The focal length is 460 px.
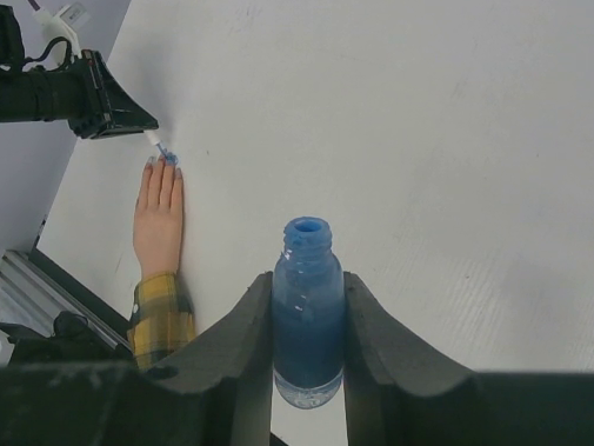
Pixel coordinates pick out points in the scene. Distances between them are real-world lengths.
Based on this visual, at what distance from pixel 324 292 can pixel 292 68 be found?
0.53 meters

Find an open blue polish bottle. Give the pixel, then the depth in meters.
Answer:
(309, 330), 0.115 meters

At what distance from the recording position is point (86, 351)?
2.169 feet

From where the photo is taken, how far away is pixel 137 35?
2.510 ft

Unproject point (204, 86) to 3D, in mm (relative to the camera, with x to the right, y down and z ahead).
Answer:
(-134, -197, 670)

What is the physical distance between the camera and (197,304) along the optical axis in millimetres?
616

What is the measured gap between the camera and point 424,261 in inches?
18.67

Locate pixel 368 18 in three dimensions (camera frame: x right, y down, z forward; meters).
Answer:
(0.086, -0.246, 0.550)

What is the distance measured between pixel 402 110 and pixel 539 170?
0.16 metres

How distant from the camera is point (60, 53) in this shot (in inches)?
22.64

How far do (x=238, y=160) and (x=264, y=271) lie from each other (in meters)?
0.15

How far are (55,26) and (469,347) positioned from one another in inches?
23.44

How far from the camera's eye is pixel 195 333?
60.8 centimetres

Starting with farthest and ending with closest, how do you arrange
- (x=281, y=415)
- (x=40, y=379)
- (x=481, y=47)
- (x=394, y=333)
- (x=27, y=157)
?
(x=27, y=157) → (x=281, y=415) → (x=481, y=47) → (x=394, y=333) → (x=40, y=379)

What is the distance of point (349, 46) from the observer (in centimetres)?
55.7

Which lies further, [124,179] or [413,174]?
[124,179]

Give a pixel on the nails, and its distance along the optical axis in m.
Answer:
(171, 159), 0.675 m

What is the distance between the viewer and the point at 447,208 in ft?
1.54

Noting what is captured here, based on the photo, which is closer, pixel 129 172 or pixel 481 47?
pixel 481 47
